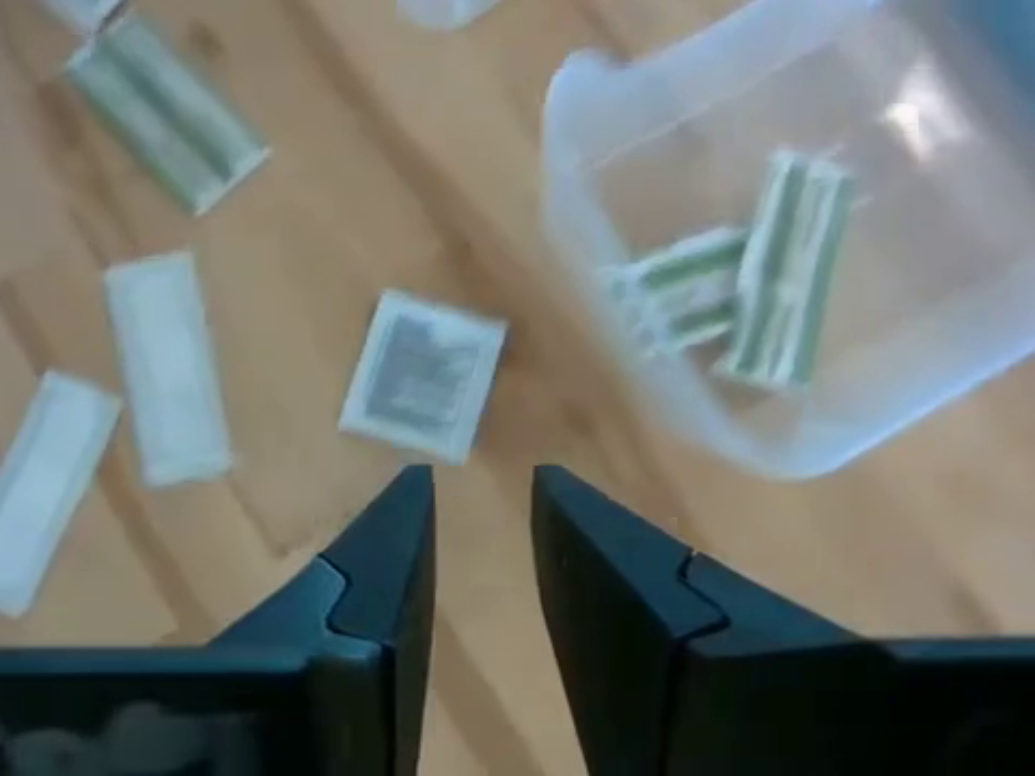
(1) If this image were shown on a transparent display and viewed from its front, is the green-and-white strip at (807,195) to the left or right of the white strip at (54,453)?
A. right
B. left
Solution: A
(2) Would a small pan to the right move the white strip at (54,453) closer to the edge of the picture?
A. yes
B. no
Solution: A
